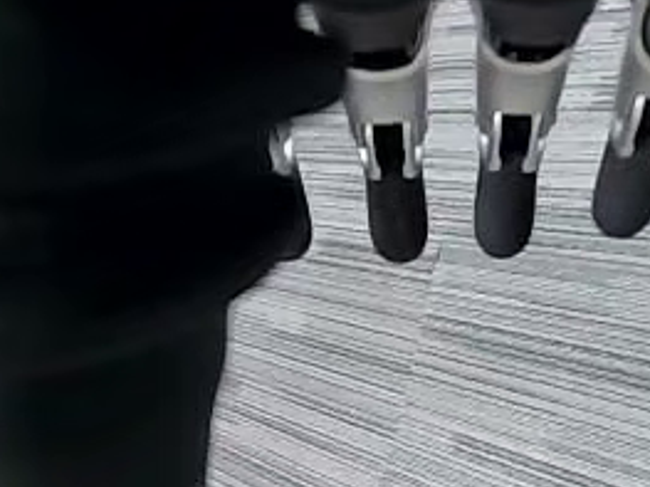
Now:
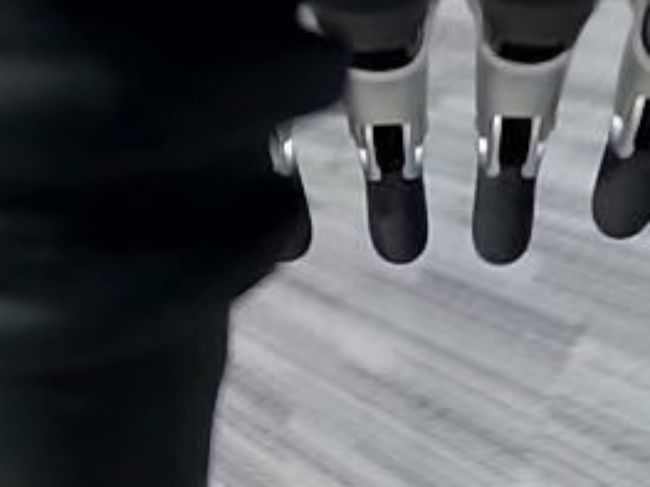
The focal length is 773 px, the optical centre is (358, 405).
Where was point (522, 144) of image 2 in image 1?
on the gripper
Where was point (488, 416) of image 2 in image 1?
[378, 346]
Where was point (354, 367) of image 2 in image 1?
[279, 333]
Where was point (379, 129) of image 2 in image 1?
on the gripper
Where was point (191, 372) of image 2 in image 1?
on the gripper
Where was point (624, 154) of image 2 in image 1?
on the gripper
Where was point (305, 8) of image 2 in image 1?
on the gripper
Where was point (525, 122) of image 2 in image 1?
on the gripper
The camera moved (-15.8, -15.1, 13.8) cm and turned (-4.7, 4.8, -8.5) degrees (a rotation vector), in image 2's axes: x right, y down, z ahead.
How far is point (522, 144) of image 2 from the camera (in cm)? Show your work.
In image 1: it moves with the camera, so can't triangulate
Depth ≈ 15.6 cm
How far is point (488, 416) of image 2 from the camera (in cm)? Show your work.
In image 1: (378, 346)
Lens distortion: small
With the camera's turn undone = (378, 346) rotated by (4.7, -4.8, 8.5) degrees = (327, 281)
Shift in x = 327 - 488 = -161 px
Pixels from centre = 327 - 358 = -31 px
Depth = (focal length · move right - pixels from centre · move ahead) / shift = (773 · (-15.8) - (-31) · 13.8) / (-161) = (-12213.4 - (-427.8)) / (-161) = -11785.6 / (-161) = 73.2 cm
